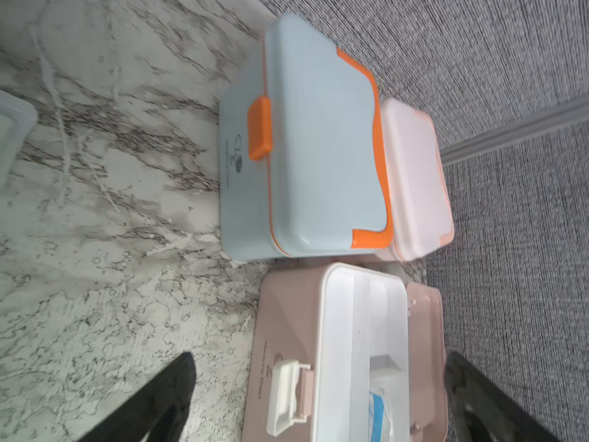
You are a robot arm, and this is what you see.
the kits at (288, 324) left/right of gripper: left
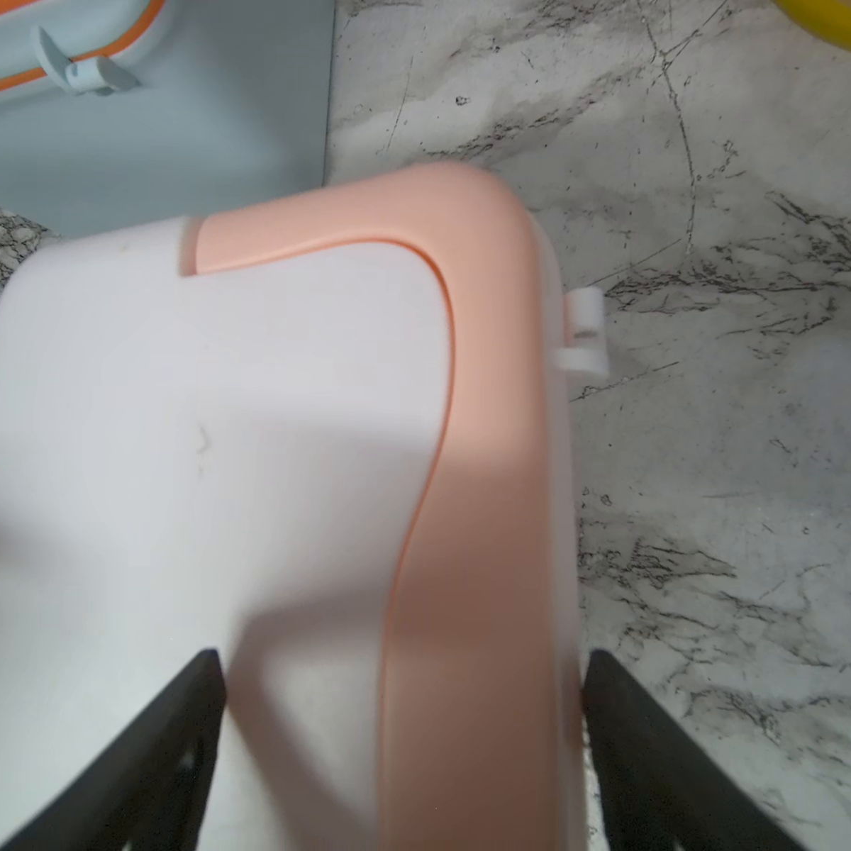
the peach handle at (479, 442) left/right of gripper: right
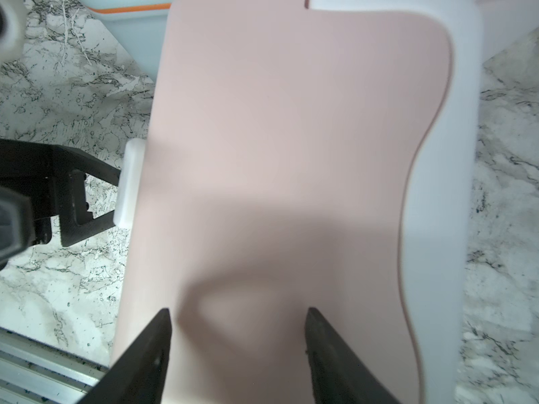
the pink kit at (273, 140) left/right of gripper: right
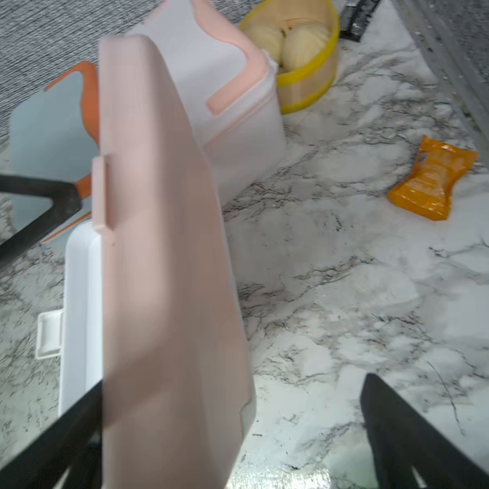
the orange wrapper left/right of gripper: right
